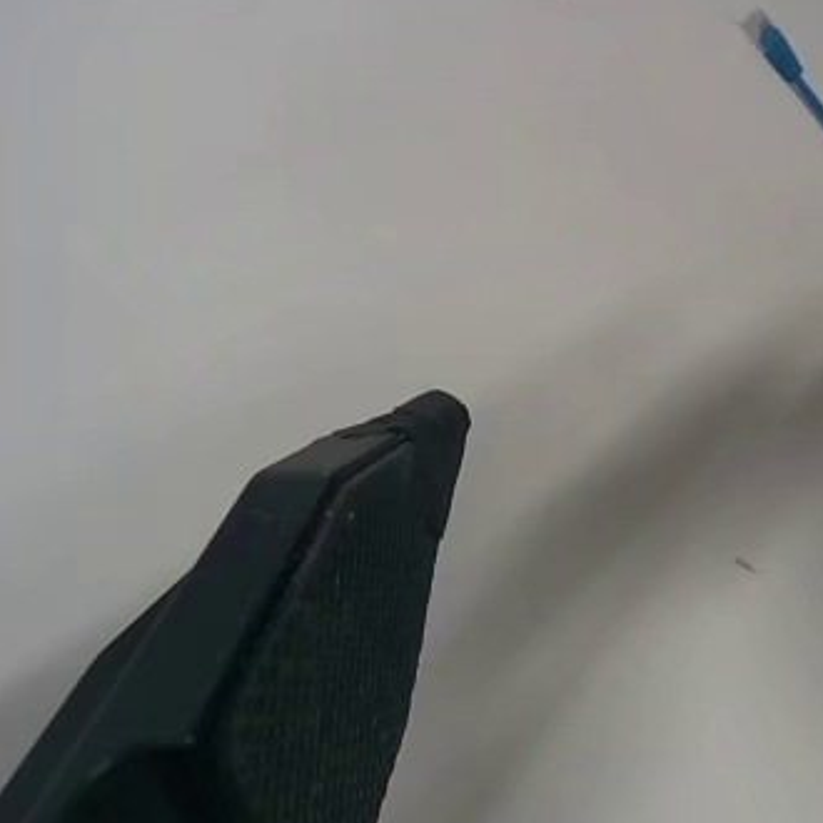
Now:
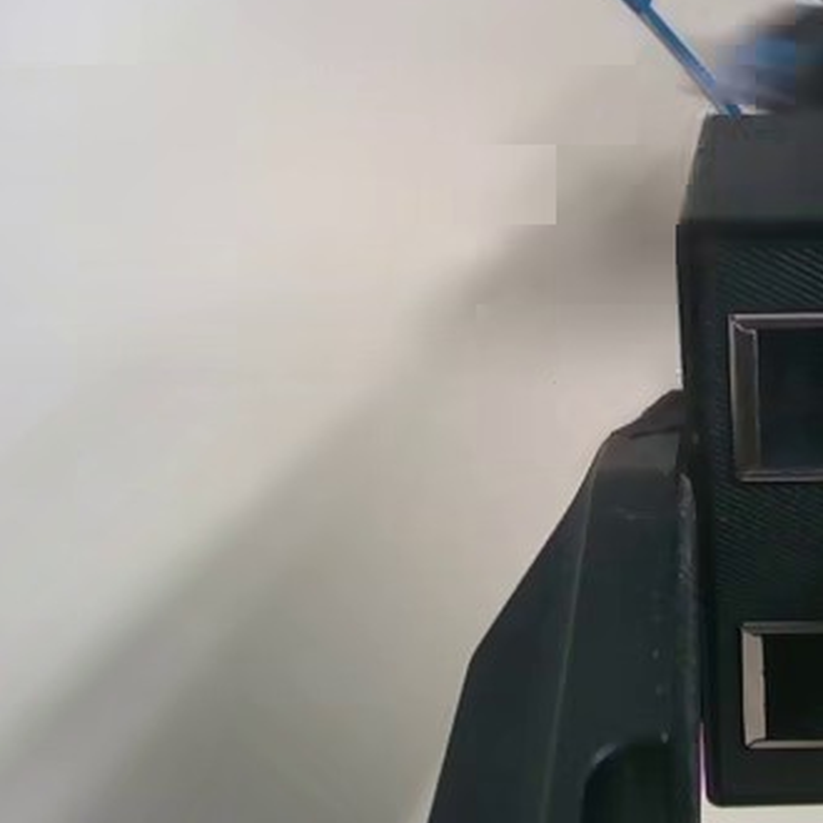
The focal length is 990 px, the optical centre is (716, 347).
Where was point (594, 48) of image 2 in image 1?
[742, 107]
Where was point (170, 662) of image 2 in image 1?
hidden
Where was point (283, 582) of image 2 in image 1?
hidden
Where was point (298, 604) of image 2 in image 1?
hidden
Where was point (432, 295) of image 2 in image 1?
[570, 311]
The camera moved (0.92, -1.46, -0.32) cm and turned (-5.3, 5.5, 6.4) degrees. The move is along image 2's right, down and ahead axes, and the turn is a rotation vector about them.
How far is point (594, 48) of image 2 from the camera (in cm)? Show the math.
Match in image 1: (742, 107)
Lens distortion: small
Without the rotation = (742, 107) rotated by (5.3, -5.5, -6.4) degrees = (613, 11)
Parallax in y = 11 - 48 = -37 px
Pixels from centre = 11 - 347 = -336 px
Depth = (focal length * move down - pixels from centre * move ahead) / parallax = (990 * (-1.46) - (-336) * (-0.32)) / (-37) = (-1445.4 - 107.52) / (-37) = -1552.92 / (-37) = 42.0 cm
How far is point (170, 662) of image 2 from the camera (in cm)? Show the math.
Match in image 1: hidden, so can't triangulate
Depth ~ 17.3 cm
